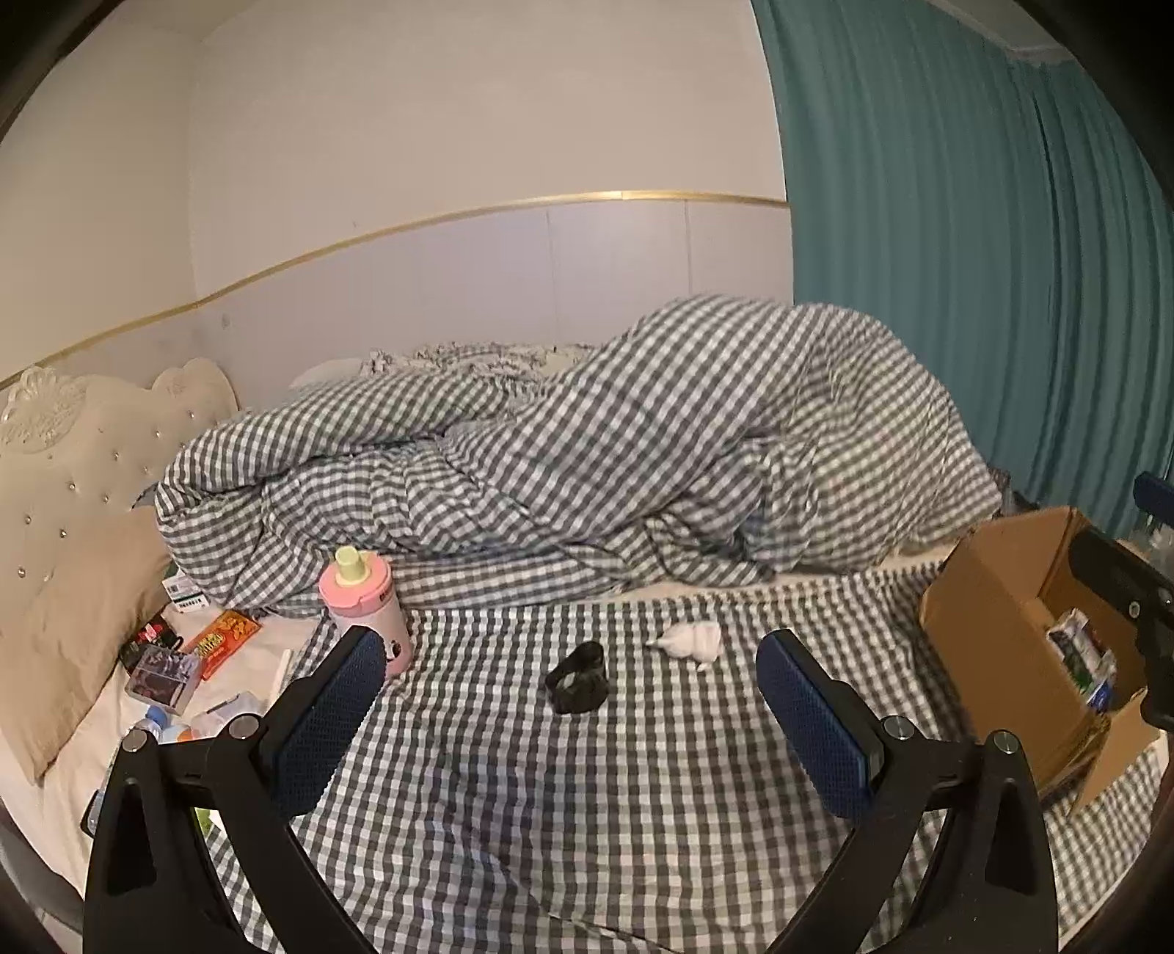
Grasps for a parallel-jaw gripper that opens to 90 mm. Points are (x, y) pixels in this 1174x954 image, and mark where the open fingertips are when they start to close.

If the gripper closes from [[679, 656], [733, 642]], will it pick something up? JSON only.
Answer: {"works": false, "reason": "finger_hits_object"}

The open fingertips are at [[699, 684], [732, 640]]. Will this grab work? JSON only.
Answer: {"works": false, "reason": "slips"}

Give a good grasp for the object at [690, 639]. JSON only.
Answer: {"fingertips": [[643, 645], [723, 652]]}

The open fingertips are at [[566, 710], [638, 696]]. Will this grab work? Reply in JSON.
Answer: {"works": false, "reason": "finger_hits_object"}

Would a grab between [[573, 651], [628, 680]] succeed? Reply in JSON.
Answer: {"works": true}

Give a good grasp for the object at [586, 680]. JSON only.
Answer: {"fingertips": [[543, 692], [612, 681]]}

